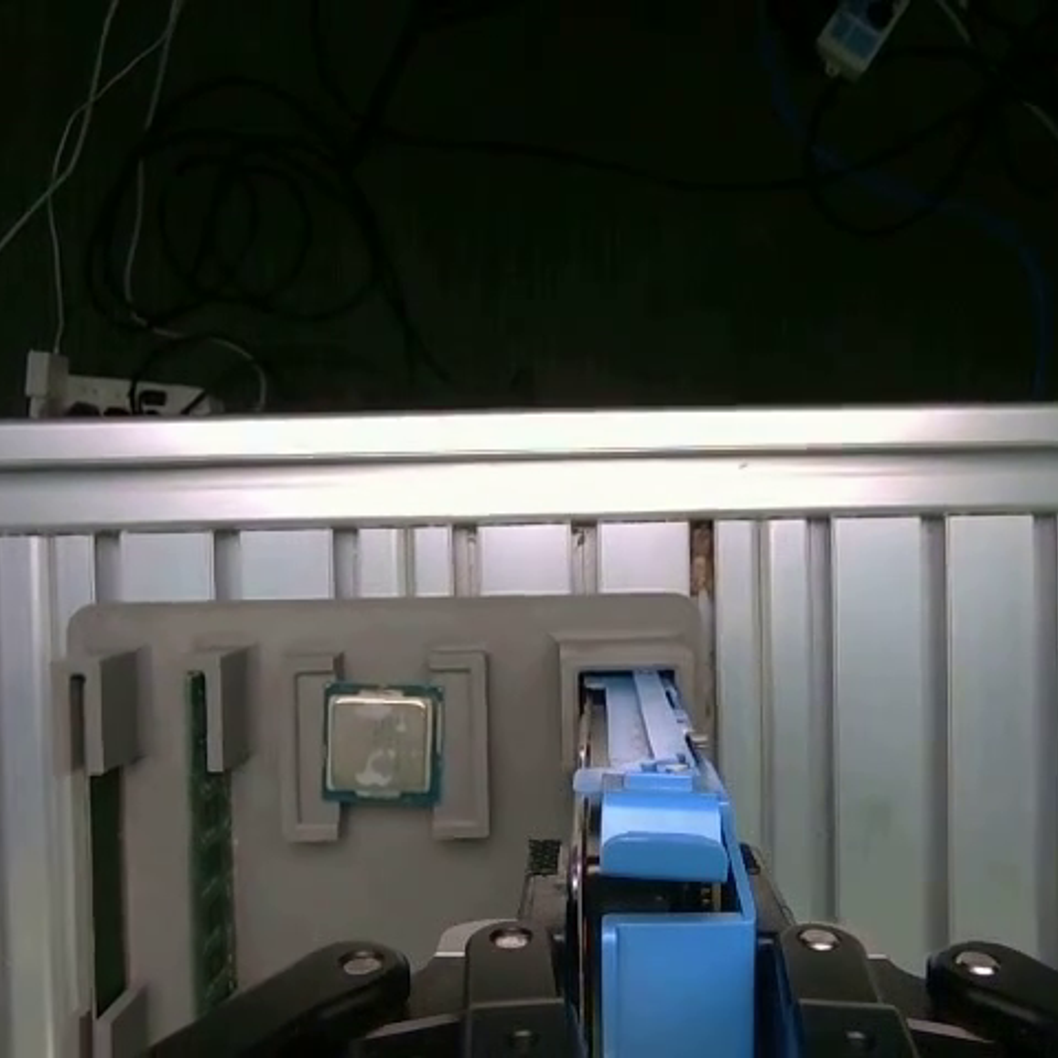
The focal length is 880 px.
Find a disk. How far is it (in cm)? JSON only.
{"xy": [662, 871], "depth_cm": 12.6}
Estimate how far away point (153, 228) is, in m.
1.111
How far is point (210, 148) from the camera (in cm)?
111.2
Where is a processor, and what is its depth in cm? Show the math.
Location: (380, 743)
Endpoints: (380, 802), (383, 685)
Span in the image = sqrt((383 - 380)^2 + (802 - 685)^2) = 117 px
Physical span: about 3.7 cm
Distance from the camera = focal length * physical span / span in the image = 880 * 3.7 / 117 = 27.8 cm
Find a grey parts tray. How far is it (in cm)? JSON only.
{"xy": [519, 640], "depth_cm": 28.6}
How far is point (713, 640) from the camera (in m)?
0.300
